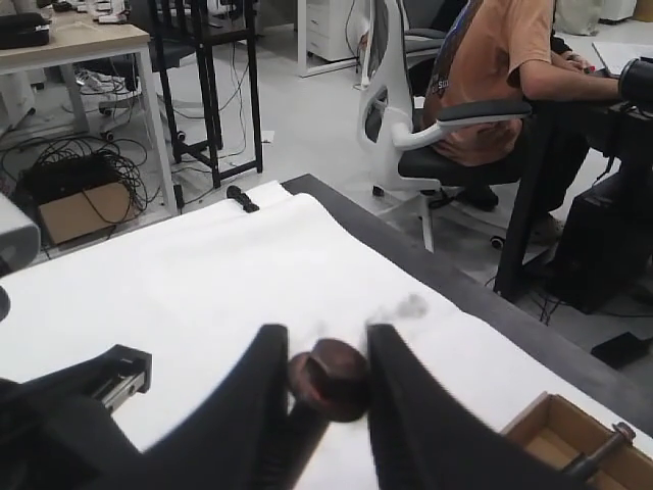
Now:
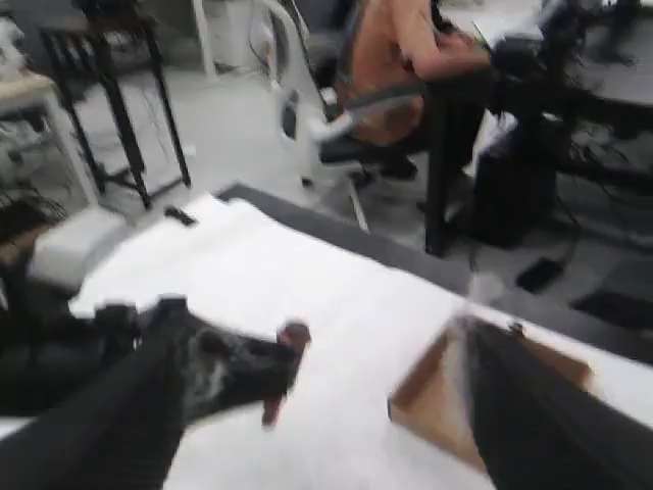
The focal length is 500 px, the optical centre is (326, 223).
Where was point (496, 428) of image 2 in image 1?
on the gripper
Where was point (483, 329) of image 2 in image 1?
on the gripper
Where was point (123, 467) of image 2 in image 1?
on the gripper
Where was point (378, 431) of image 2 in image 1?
hidden
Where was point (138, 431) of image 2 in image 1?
on the gripper
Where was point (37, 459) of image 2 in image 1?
on the gripper
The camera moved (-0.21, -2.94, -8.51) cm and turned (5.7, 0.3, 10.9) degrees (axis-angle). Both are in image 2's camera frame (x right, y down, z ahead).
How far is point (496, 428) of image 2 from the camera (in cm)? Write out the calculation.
Match in image 1: it moves with the camera, so can't triangulate
Estimated depth ~ 10.2 cm
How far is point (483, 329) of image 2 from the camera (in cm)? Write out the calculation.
Match in image 1: it moves with the camera, so can't triangulate
Estimated depth ~ 11.3 cm
